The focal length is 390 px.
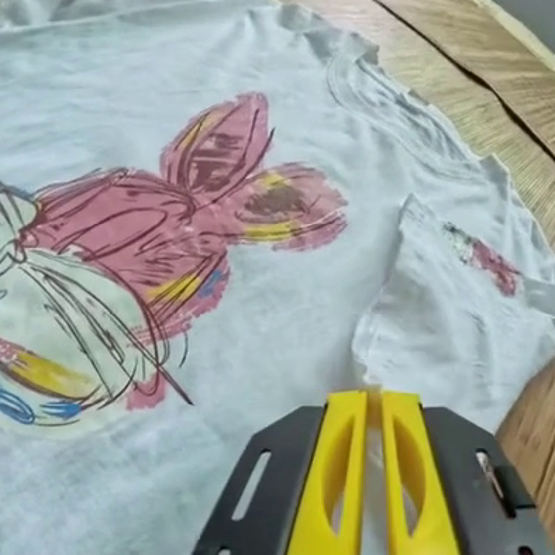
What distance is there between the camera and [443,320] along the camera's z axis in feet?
0.80

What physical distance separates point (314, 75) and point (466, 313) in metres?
0.27

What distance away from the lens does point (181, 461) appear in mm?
167

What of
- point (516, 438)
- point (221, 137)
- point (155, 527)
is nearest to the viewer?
point (155, 527)

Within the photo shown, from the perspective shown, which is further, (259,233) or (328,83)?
(328,83)

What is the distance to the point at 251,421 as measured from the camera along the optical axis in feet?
0.61

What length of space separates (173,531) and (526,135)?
62.7 cm

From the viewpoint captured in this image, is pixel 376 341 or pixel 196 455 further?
pixel 376 341

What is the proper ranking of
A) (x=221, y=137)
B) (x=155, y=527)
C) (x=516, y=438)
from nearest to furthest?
(x=155, y=527) < (x=516, y=438) < (x=221, y=137)

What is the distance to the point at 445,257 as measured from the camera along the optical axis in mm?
280

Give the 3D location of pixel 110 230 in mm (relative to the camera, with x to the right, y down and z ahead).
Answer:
(-95, -31, 227)

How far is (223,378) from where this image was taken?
0.642 ft

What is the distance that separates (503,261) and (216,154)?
0.787ft

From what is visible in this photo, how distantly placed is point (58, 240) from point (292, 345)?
0.15m

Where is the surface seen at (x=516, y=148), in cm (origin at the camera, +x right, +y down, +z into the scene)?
(29.5, -19.3, 46.2)

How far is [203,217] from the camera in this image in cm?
24.6

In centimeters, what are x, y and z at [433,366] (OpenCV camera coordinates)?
(9.5, 5.2, 22.3)

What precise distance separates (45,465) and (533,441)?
0.30 metres

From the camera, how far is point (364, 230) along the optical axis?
27.7 cm

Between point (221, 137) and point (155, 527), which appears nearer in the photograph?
point (155, 527)

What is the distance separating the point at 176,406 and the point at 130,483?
42 mm

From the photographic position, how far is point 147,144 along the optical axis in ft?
0.89

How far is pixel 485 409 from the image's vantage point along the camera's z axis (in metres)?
0.21
